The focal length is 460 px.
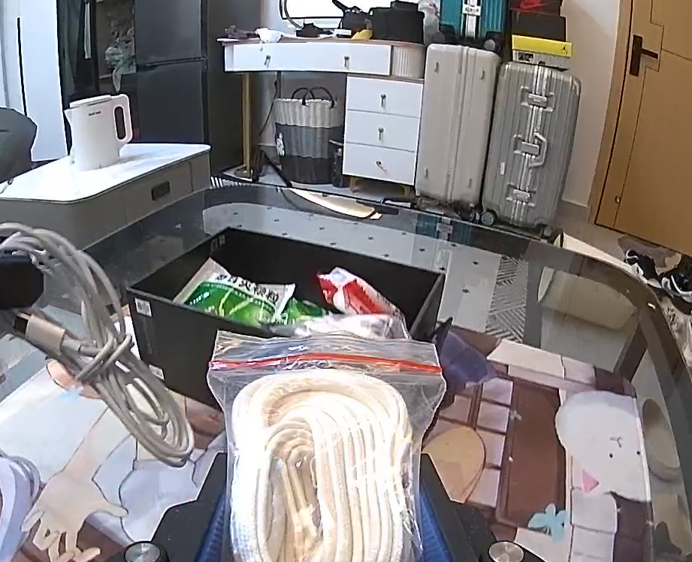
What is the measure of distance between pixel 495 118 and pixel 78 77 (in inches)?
100.26

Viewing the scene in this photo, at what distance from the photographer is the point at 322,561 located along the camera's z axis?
84 mm

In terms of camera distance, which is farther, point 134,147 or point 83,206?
point 134,147

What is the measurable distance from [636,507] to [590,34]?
2324 millimetres

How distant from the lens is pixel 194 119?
223.8 centimetres

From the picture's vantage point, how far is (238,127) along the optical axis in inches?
95.26

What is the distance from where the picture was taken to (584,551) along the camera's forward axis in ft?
0.66

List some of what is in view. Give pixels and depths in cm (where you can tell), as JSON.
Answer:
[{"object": "black box", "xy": [179, 345], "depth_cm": 26.8}, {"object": "printed picture mat", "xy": [527, 436], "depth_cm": 28.1}, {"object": "kettle", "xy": [97, 131], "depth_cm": 121.1}, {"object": "glass table", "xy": [662, 511]}]

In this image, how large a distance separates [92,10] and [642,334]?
3147mm

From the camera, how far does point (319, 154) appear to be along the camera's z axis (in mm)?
2204

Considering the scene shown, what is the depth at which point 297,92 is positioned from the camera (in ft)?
7.88

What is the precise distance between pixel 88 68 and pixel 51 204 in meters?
2.06

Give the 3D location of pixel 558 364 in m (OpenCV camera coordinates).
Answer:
(0.180, 0.065, 0.356)

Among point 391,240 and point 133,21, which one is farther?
point 133,21

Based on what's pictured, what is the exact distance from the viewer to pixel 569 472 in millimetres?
253

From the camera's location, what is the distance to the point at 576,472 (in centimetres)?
25.2

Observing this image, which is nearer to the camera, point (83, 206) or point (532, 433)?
point (532, 433)

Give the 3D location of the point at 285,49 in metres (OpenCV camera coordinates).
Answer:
(-0.266, -1.091, 1.960)
